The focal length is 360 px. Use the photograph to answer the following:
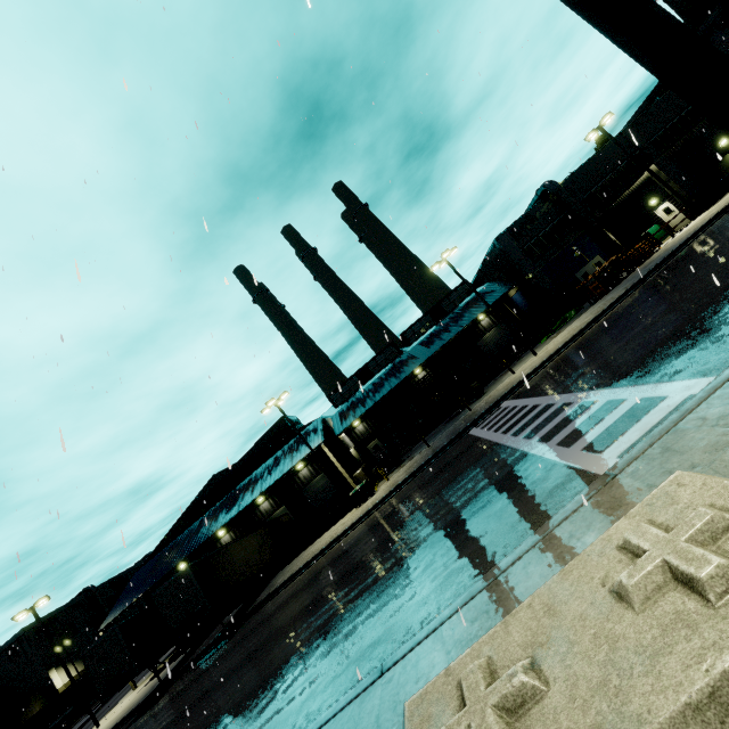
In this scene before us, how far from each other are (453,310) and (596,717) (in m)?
44.9

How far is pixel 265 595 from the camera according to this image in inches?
864

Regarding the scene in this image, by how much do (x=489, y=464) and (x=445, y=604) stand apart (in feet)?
21.2

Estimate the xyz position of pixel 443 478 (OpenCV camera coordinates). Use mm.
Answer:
(3399, 4915, 15648)

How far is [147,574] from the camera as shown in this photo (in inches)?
1299

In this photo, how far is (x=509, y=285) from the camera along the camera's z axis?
36688 mm

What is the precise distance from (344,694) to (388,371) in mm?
35128

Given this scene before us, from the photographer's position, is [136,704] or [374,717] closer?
[374,717]

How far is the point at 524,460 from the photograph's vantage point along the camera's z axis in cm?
1041

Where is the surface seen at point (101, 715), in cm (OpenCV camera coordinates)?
(-2391, 3199, 3319)

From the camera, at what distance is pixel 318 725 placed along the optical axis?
596 centimetres

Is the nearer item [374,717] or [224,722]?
[374,717]

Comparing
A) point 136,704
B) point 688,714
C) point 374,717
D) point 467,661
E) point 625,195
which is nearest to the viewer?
point 688,714

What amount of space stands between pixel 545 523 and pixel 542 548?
618 mm

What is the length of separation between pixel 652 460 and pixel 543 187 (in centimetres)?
3728

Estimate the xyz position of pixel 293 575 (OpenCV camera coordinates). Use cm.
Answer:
(-415, 1232, 2125)

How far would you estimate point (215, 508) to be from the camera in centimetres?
3512

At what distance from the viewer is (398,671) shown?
5.67m

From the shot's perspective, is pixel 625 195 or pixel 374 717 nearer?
pixel 374 717

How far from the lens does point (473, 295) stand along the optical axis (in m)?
42.3

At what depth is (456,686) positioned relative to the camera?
173cm

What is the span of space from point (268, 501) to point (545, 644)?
37.7 meters

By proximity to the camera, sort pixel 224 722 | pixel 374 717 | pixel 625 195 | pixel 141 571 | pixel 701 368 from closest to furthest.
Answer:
pixel 374 717
pixel 701 368
pixel 224 722
pixel 625 195
pixel 141 571
